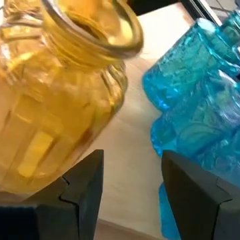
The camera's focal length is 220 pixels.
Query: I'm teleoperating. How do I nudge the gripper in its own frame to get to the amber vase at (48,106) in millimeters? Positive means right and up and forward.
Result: -38, 31, -11
